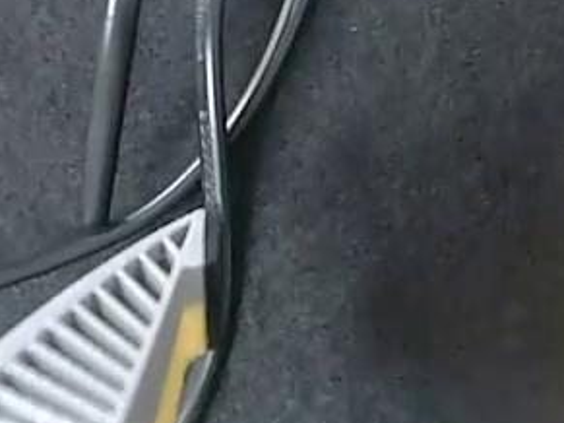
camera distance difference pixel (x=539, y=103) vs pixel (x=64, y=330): 3.3cm
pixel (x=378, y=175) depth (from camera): 14.3cm
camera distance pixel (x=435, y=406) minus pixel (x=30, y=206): -2.4cm
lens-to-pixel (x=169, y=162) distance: 15.5cm
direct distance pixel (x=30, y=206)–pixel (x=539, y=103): 9.3cm
